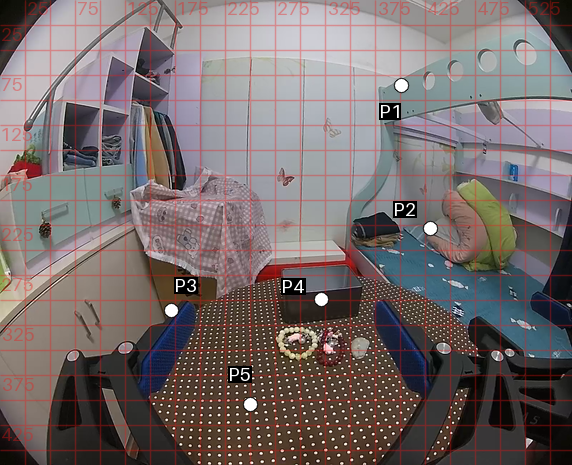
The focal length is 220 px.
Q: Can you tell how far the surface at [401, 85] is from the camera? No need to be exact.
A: 1.09 m.
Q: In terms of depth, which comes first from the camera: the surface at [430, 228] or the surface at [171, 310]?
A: The surface at [171, 310].
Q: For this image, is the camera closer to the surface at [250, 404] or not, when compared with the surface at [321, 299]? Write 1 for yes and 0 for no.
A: 1
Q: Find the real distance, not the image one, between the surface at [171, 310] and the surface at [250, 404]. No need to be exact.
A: 1.01 m.
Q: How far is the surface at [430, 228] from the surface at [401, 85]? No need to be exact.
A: 1.09 m.
